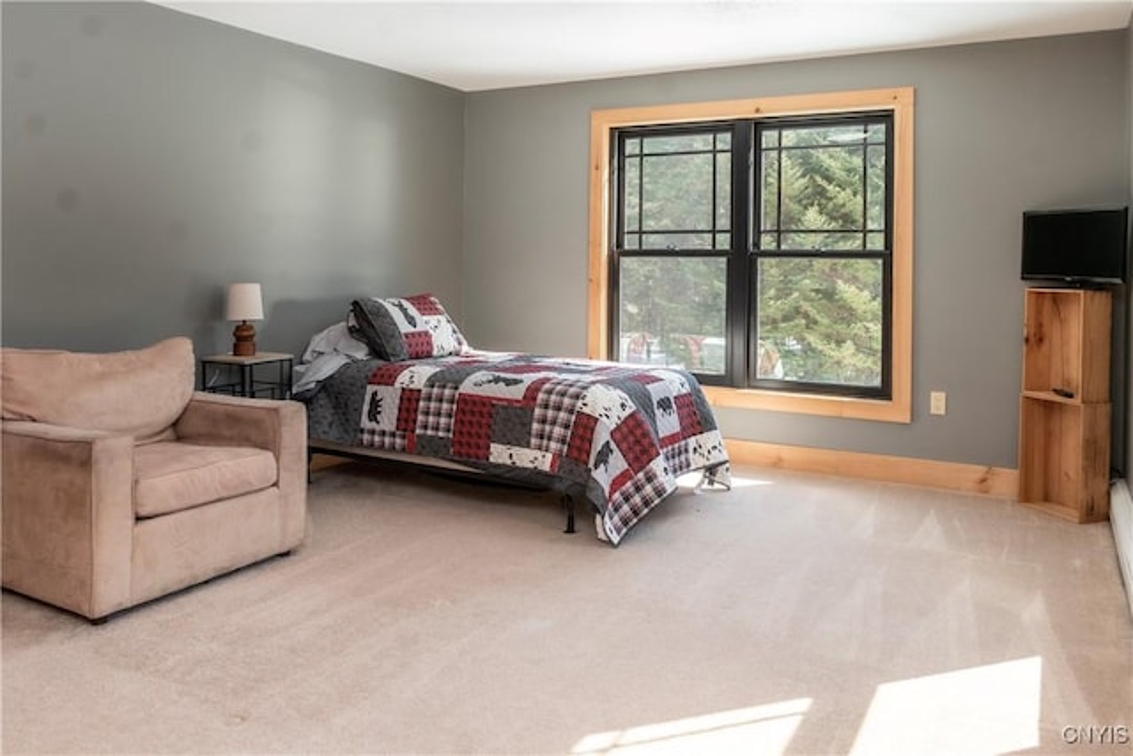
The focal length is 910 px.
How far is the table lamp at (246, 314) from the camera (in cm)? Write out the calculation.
Edges: (244, 282), (244, 357)
Physical size ~ 35.3 cm
Size in the image = 357 - 282 = 75 px
Depth = focal length * physical size / size in the image = 910 * 35.3 / 75 = 428.3 cm
